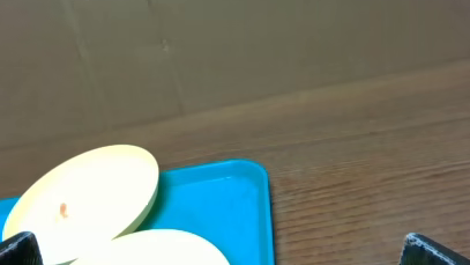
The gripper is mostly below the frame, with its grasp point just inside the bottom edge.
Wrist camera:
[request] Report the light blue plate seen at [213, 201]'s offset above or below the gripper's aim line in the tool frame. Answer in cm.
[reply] down 18.5
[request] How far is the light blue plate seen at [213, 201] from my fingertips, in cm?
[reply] 32.2
